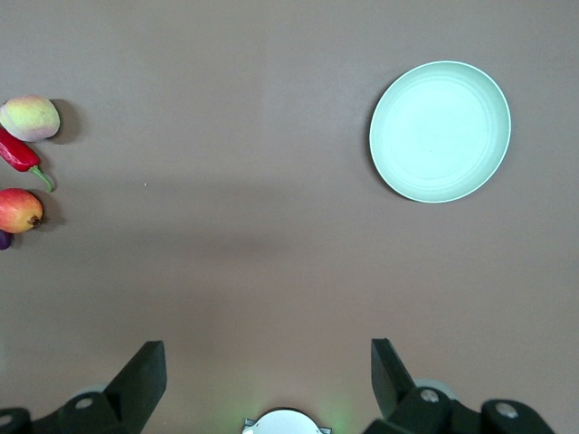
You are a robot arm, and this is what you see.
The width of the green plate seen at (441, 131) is 23 cm.
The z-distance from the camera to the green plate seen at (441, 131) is 58 cm.
